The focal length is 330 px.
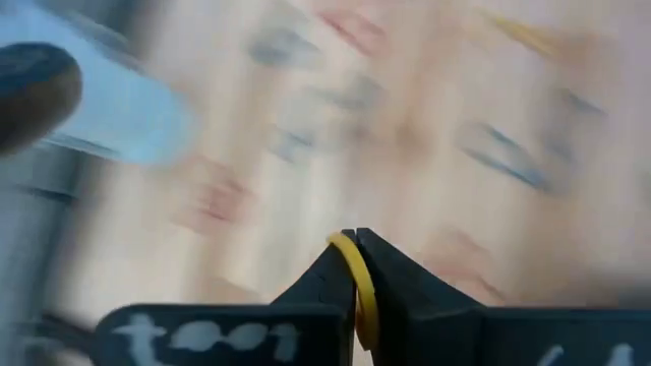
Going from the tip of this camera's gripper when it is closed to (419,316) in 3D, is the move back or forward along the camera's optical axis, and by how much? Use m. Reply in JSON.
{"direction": "back", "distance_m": 0.053}

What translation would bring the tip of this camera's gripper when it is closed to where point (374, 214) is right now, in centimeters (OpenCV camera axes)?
(3.4, 0.7, 20.3)

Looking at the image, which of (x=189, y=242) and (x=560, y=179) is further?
(x=189, y=242)

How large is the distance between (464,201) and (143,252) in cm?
35.1

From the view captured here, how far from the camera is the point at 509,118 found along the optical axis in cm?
29.1

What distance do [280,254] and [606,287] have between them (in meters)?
0.276

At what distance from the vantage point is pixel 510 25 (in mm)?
303

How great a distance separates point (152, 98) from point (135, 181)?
10.3cm

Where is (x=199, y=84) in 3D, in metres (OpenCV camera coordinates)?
(-0.153, -0.122, 0.394)

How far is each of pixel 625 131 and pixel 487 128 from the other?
103 mm

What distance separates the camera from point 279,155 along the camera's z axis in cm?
34.9

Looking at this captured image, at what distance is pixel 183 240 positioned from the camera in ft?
1.204

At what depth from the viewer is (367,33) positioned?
342 mm

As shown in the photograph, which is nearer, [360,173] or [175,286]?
[360,173]

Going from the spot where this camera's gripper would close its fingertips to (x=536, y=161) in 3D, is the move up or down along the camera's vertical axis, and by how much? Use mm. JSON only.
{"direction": "up", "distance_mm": 41}

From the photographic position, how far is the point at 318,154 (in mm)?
337

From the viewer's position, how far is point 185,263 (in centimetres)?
36.1

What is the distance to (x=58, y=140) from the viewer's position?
0.329 m

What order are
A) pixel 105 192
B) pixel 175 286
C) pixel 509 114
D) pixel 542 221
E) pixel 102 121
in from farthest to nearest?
1. pixel 105 192
2. pixel 175 286
3. pixel 102 121
4. pixel 509 114
5. pixel 542 221

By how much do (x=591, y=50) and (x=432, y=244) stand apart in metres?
0.216

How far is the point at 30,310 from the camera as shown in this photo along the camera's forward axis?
395 mm

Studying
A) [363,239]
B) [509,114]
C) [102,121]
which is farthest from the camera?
[102,121]

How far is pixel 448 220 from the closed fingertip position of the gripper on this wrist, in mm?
208

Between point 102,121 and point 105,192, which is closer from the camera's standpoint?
point 102,121

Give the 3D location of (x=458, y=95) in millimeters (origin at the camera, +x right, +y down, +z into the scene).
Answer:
(122, -86, 307)

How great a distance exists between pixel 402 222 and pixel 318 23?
9.16 inches

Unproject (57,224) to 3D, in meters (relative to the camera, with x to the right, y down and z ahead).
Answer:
(-0.339, 0.047, 0.408)
